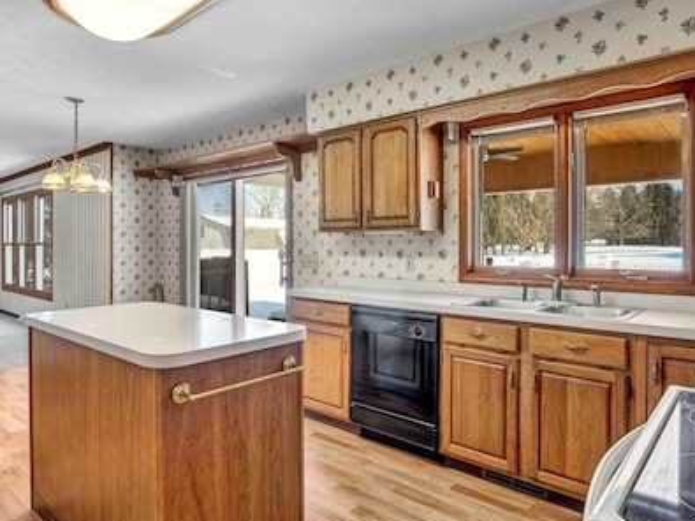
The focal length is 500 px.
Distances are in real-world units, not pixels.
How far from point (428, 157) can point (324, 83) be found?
41.0 inches

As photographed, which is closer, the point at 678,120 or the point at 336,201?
the point at 678,120

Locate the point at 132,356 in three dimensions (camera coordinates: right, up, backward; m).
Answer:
(-0.67, -0.30, -1.55)

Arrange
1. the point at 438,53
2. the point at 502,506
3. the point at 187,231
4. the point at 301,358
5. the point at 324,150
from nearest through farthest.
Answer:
the point at 301,358, the point at 502,506, the point at 438,53, the point at 324,150, the point at 187,231

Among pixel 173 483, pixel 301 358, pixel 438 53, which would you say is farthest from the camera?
pixel 438 53

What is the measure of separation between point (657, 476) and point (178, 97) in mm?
4017

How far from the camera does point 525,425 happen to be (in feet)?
8.17

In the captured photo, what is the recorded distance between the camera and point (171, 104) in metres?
4.18

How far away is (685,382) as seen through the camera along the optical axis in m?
2.06

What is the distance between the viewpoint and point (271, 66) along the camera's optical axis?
3.31 meters

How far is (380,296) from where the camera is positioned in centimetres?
322

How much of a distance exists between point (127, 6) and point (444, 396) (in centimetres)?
253

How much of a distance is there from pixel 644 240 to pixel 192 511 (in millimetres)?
2536

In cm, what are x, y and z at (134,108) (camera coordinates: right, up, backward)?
(-183, 131, -427)

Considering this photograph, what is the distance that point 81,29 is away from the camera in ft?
8.91

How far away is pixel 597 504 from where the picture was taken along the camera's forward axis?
80cm

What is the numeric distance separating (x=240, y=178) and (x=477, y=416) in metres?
3.35

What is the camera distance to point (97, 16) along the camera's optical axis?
2410mm

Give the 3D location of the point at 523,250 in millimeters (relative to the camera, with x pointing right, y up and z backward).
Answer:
(1096, 59, -3154)

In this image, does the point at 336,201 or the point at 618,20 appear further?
the point at 336,201

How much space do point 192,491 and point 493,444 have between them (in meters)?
1.61

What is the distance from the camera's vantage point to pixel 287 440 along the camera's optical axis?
190 cm
